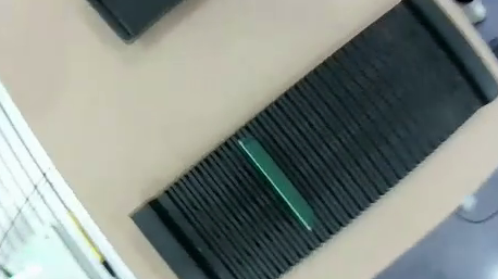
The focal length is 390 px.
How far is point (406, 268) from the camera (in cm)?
140.2
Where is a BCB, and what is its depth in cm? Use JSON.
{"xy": [276, 181], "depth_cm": 44.7}
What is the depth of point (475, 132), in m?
0.469
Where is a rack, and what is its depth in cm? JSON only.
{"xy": [325, 156], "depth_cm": 46.7}
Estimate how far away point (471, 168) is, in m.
0.474
